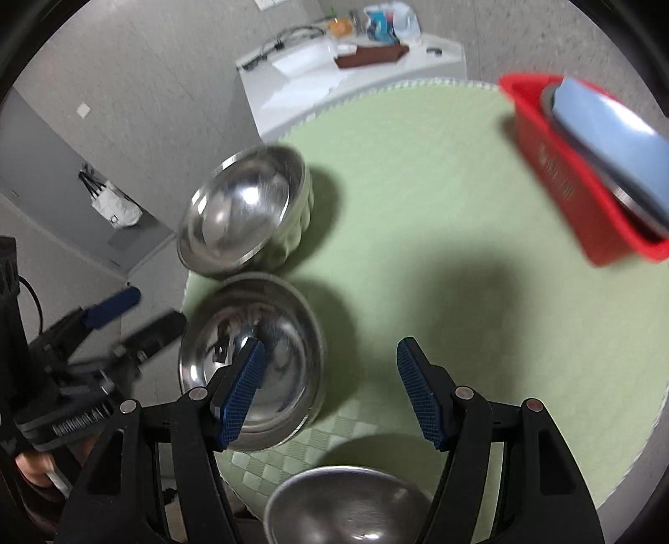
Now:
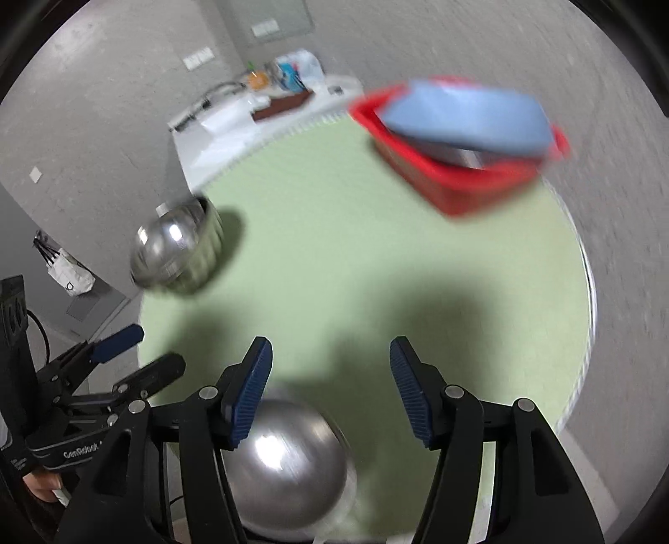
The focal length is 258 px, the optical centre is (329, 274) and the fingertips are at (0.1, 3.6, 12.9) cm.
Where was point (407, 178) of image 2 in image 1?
[550, 187]
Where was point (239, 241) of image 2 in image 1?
[333, 213]
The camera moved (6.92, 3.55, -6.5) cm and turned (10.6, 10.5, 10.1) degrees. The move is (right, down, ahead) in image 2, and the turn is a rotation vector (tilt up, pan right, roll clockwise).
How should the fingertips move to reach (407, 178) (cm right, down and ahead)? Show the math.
Same point in image 1: (550, 187)
Lens distortion: too large to triangulate
Estimated depth ≈ 27.9 cm
Right of the camera ≈ 9.1 cm
Down from the camera ≈ -11.3 cm
From the fingertips = (right, down, depth) - fingertips = (9.1, -11.3, 27.9) - (0.1, 3.6, 12.9) = (9.0, -14.9, 15.0) cm
Is that point where the fingertips would close? no
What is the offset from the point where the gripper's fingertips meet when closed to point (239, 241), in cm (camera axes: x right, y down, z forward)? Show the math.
Same point in image 1: (333, 213)
Lens distortion: too large to triangulate
Estimated depth ≈ 31.3 cm
Right of the camera ≈ -11.5 cm
Down from the camera ≈ -4.2 cm
From the fingertips = (right, down, depth) - fingertips = (-11.5, -4.2, 31.3) - (0.1, 3.6, 12.9) = (-11.6, -7.8, 18.4) cm
Is that point where the fingertips would close? no
